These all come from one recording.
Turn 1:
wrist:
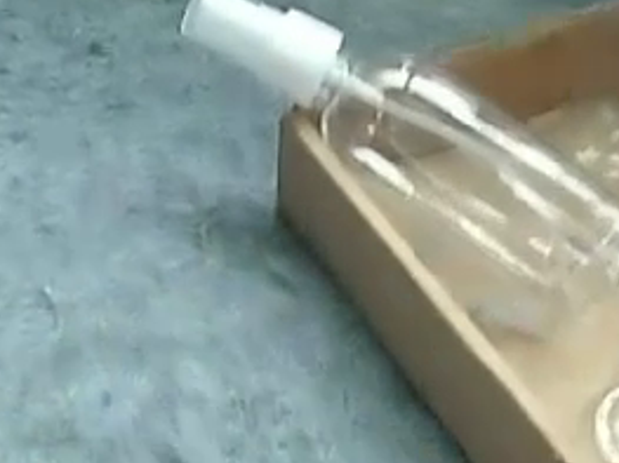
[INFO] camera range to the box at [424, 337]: 0.28 metres.
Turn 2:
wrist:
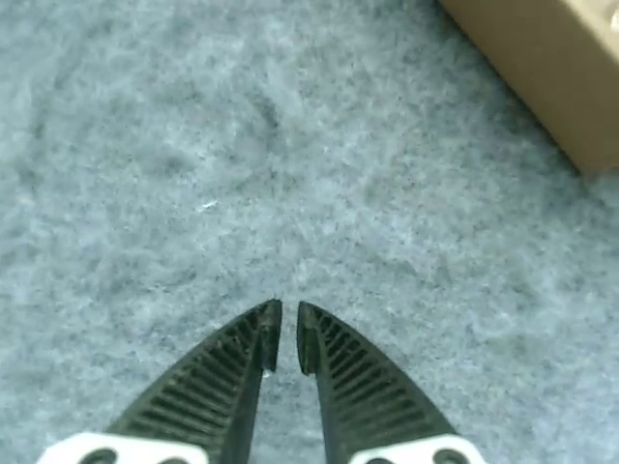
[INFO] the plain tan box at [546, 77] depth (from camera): 0.13 metres.
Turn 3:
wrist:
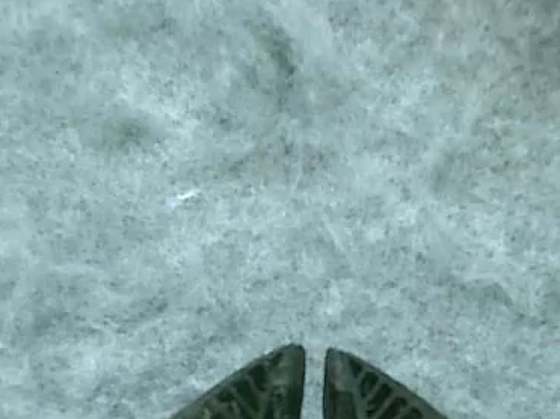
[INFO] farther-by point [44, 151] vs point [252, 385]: 0.05 metres.
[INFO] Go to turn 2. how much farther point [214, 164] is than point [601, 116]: 0.03 metres.
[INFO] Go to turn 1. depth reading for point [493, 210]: 0.33 metres.
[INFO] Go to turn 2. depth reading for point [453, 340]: 0.14 metres.
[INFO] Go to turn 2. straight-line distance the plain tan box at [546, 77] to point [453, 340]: 0.08 metres.
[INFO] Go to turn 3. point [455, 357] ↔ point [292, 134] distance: 0.06 metres.
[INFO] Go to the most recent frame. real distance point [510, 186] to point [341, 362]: 0.05 metres.
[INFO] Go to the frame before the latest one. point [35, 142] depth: 0.15 metres.
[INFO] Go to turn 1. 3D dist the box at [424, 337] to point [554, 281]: 0.07 metres.
